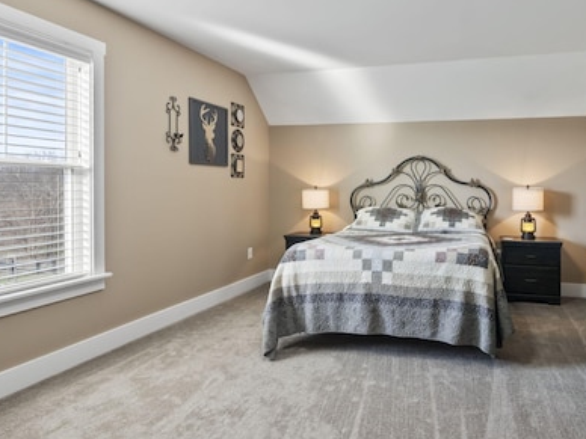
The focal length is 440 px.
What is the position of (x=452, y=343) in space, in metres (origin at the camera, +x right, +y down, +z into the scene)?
(1.06, 0.82, 2.86)

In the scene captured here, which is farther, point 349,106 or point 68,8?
point 349,106

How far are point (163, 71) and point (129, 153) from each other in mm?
819

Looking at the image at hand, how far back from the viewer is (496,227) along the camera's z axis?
4.71 metres

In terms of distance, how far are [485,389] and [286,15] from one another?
9.40 feet

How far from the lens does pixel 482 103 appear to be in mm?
4509

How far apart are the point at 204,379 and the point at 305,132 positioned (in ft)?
11.3

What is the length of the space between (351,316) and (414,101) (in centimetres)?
274

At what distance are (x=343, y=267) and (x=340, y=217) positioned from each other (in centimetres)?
229

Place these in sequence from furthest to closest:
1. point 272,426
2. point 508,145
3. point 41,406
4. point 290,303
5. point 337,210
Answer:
1. point 337,210
2. point 508,145
3. point 290,303
4. point 41,406
5. point 272,426

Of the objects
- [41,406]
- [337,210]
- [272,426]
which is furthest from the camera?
[337,210]

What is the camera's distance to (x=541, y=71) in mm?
3972

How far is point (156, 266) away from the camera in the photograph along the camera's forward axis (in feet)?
12.9

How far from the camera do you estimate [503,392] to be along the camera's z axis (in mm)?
2414

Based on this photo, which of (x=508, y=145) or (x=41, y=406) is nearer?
(x=41, y=406)

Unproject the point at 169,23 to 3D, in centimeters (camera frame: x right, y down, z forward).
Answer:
(-94, -154, 355)

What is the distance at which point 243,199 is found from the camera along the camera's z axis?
520 centimetres

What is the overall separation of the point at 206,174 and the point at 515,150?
3.32 meters

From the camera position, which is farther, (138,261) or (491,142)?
(491,142)

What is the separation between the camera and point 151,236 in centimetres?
386

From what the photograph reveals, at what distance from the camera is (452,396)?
2432 mm

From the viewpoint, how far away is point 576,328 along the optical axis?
339cm

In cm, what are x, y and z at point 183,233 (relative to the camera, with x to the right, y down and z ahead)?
(-95, 11, 421)
